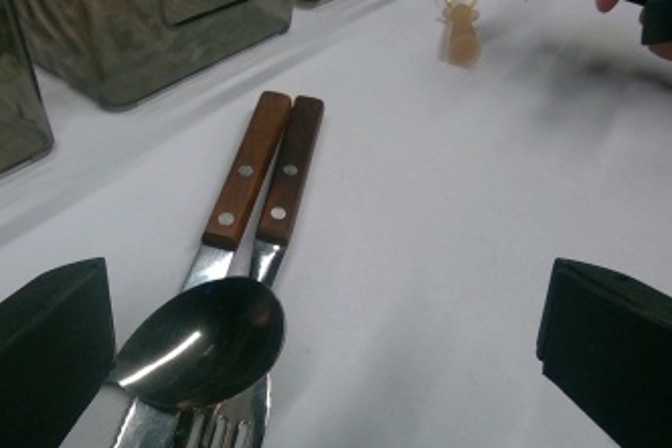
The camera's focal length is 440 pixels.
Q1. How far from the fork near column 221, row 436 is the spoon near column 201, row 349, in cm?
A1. 2.4

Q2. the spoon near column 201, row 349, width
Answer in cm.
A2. 4.8

